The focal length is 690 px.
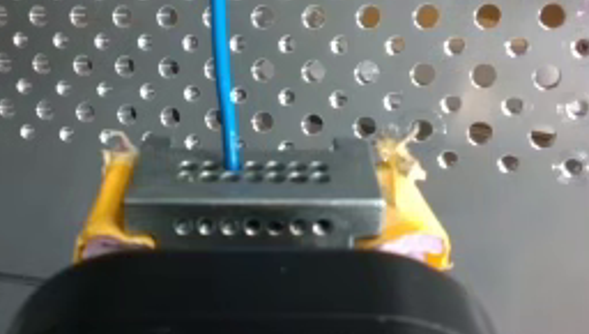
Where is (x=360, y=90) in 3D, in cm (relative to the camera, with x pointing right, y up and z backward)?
(2.4, 2.8, -25.7)

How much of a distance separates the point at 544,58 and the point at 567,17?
15mm

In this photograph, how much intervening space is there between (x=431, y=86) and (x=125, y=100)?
125 mm

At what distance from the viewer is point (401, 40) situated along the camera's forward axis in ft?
0.824

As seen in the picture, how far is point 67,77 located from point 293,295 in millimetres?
237

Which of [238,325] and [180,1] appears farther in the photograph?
[180,1]

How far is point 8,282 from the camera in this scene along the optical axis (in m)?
0.323

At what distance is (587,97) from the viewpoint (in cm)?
23.6

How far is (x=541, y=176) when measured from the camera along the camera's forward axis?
0.804 ft

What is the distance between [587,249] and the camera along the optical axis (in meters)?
0.246

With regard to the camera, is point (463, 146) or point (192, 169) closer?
point (192, 169)

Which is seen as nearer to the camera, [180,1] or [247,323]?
[247,323]

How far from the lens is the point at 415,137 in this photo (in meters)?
0.255

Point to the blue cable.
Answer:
(217,26)

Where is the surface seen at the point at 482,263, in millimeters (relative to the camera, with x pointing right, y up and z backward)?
(68, -35, -257)

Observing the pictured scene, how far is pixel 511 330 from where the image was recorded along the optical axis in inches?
10.19

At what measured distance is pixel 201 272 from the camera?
8.5cm
